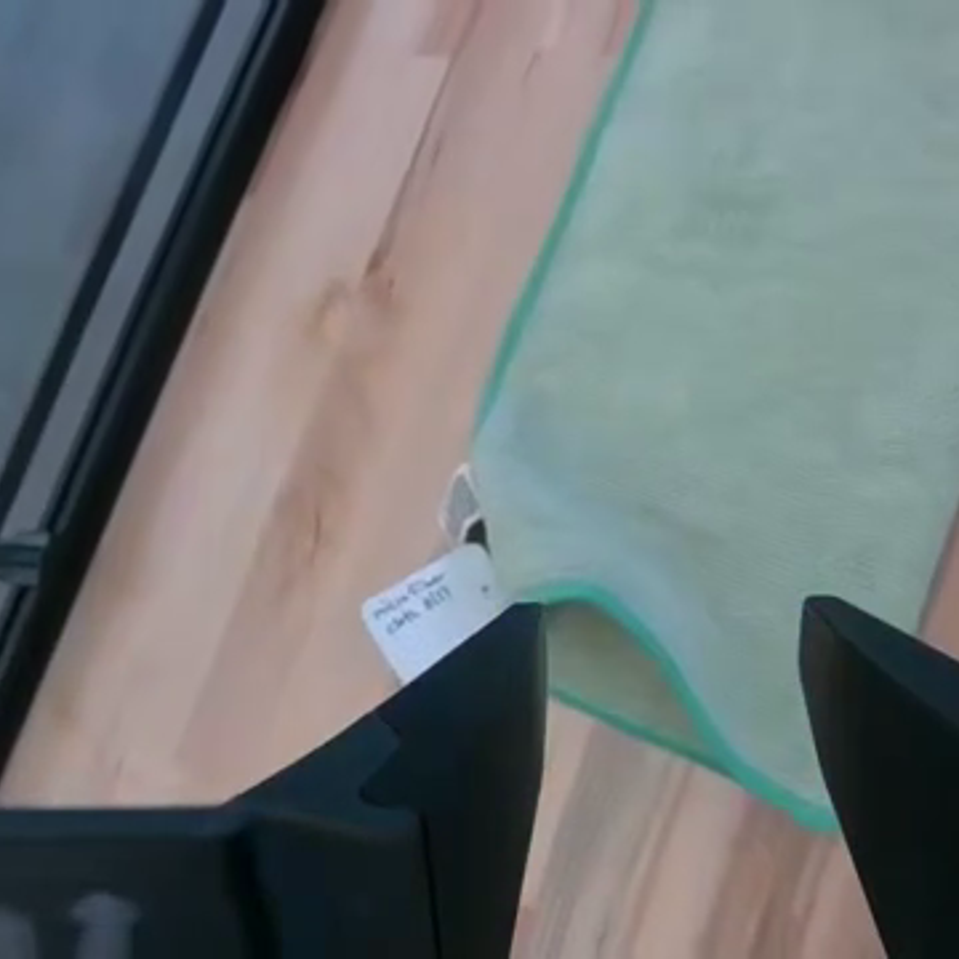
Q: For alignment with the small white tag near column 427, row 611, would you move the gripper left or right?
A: Left.
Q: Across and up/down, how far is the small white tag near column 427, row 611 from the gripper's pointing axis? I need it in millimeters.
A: Left by 69 mm, then down by 93 mm.
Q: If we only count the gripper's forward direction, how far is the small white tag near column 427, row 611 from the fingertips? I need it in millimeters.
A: Around 181 mm.
